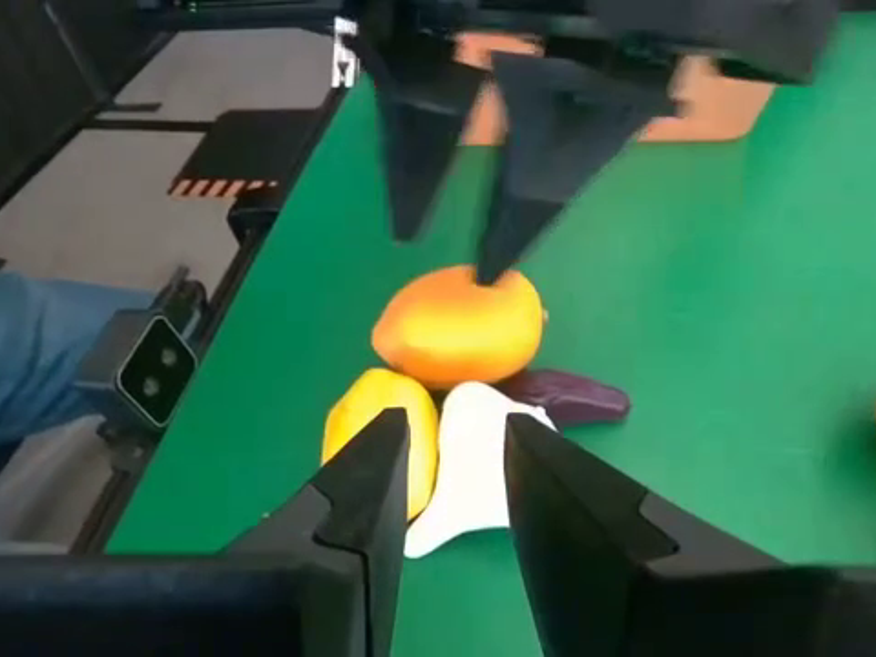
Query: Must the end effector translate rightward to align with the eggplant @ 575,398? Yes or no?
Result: Yes.
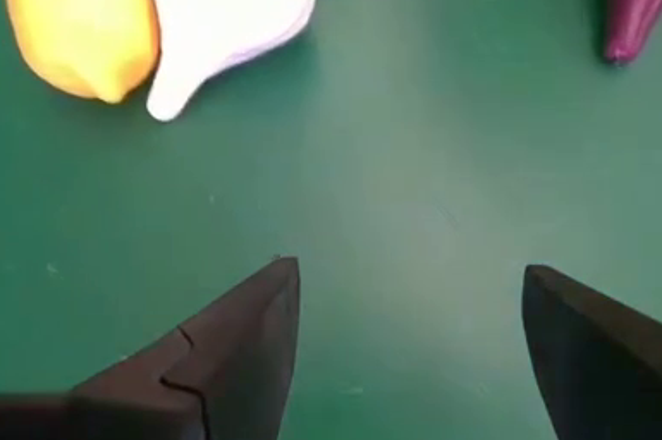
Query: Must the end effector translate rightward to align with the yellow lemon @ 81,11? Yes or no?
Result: No.
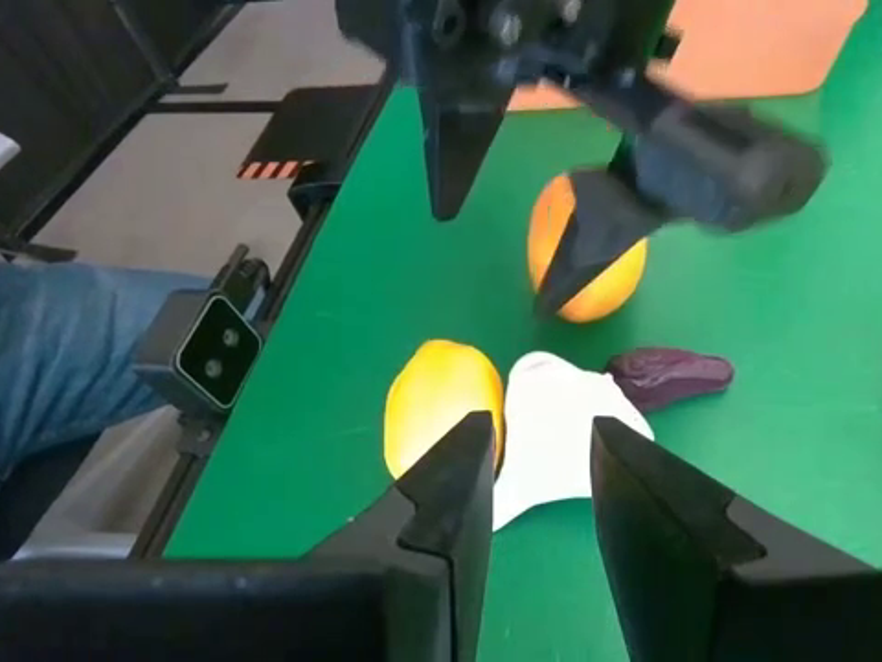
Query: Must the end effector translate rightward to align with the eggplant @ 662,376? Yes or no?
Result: Yes.
